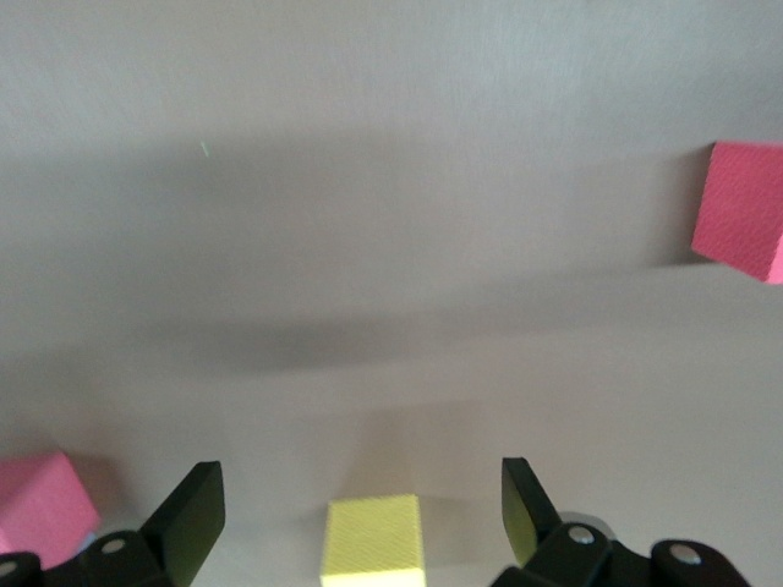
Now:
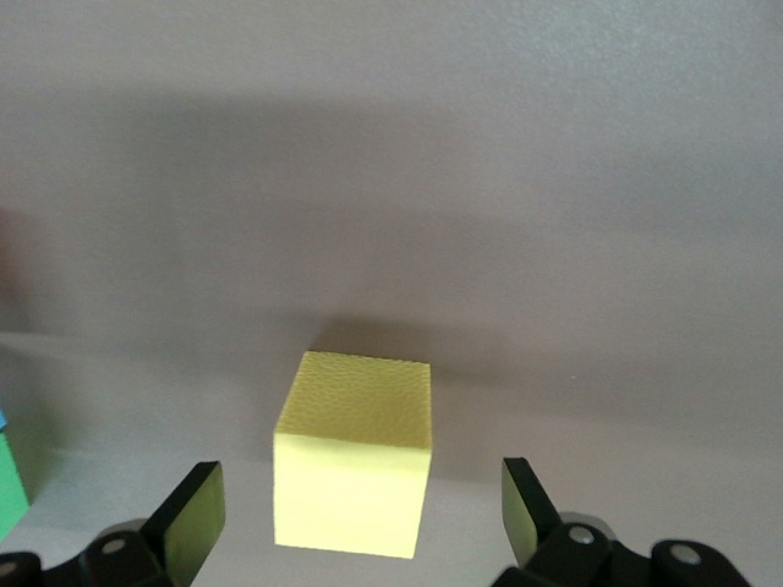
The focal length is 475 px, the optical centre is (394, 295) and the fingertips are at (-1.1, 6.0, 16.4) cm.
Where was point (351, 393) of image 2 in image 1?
[365, 532]
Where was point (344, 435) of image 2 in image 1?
[364, 568]
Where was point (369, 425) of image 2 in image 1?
[379, 556]
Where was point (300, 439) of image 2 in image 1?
[337, 577]
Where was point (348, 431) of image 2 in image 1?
[366, 564]
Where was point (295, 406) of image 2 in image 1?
[330, 552]
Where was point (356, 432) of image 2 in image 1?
[372, 564]
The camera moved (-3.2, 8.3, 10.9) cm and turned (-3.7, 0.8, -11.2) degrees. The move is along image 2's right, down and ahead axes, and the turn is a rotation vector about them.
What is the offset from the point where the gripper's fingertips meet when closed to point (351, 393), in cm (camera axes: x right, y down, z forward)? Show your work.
In image 1: (365, 532)
Lens distortion: small
Corrected for the turn = (365, 532) rotated by (3.7, -0.8, 11.2) degrees = (318, 485)
Disparity in y = 485 - 393 = 92 px
Pixels from centre = 485 - 295 = 190 px
Depth = (focal length * move down - pixels from centre * move ahead) / disparity = (475 * 8.3 - 190 * 10.9) / 92 = (3942.5 - 2071) / 92 = 1871.5 / 92 = 20.3 cm
Right of the camera = (x - centre x) * depth / focal length = (351 - 394) * 20.3 / 475 = -1.8 cm
Down from the camera = (y - centre y) * depth / focal length = (393 - 295) * 20.3 / 475 = 4.2 cm
From the fingertips = (right, down, depth) - fingertips = (-1.8, 4.2, 20.3) - (-1.1, 6.0, 16.4) = (-0.7, -1.8, 3.9) cm
If I closed now, would that point be between the fingertips? no
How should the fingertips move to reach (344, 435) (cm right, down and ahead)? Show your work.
In image 1: (364, 568)
Lens distortion: small
Corrected for the turn = (364, 568) rotated by (3.7, -0.8, 11.2) degrees = (311, 518)
Disparity in y = 518 - 435 = 83 px
Pixels from centre = 518 - 295 = 223 px
Depth = (focal length * move down - pixels from centre * move ahead) / disparity = (475 * 8.3 - 223 * 10.9) / 83 = (3942.5 - 2430.7) / 83 = 1511.8 / 83 = 18.2 cm
Right of the camera = (x - centre x) * depth / focal length = (344 - 394) * 18.2 / 475 = -1.9 cm
Down from the camera = (y - centre y) * depth / focal length = (435 - 295) * 18.2 / 475 = 5.4 cm
From the fingertips = (right, down, depth) - fingertips = (-1.9, 5.4, 18.2) - (-1.1, 6.0, 16.4) = (-0.8, -0.6, 1.8) cm
If I closed now, would that point be between the fingertips? no
